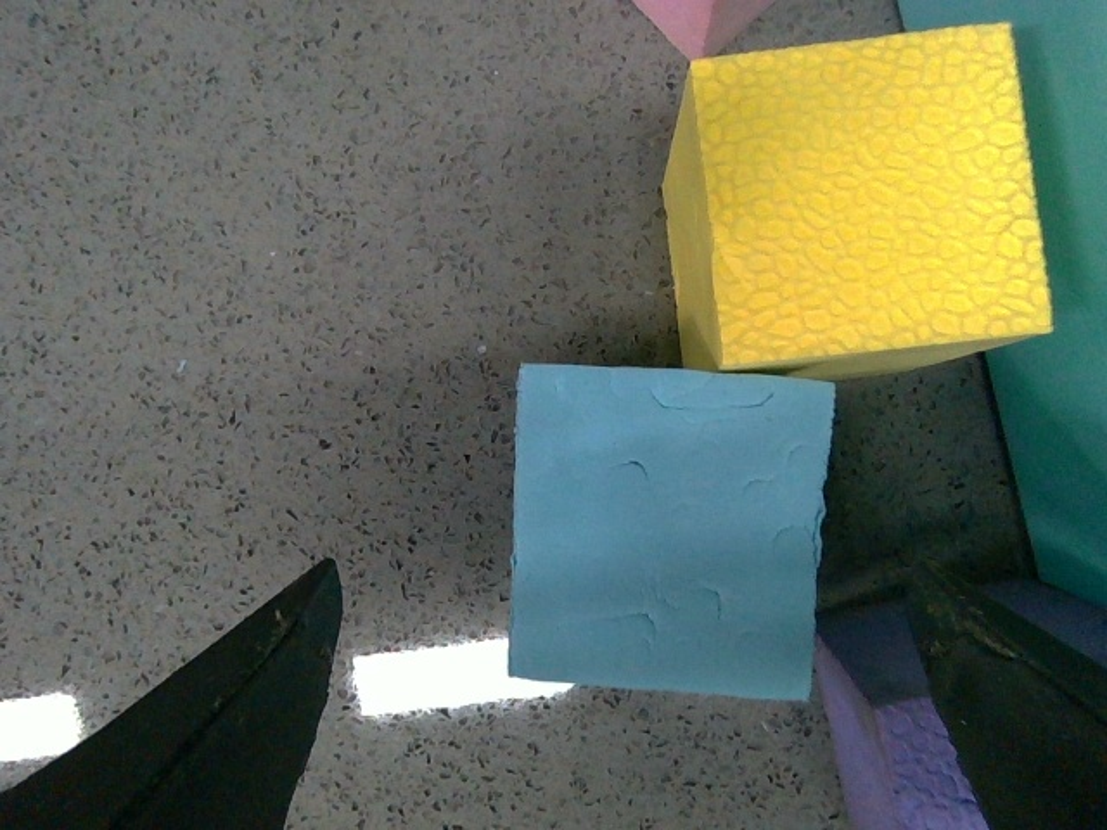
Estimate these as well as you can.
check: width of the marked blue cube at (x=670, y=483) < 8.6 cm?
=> yes
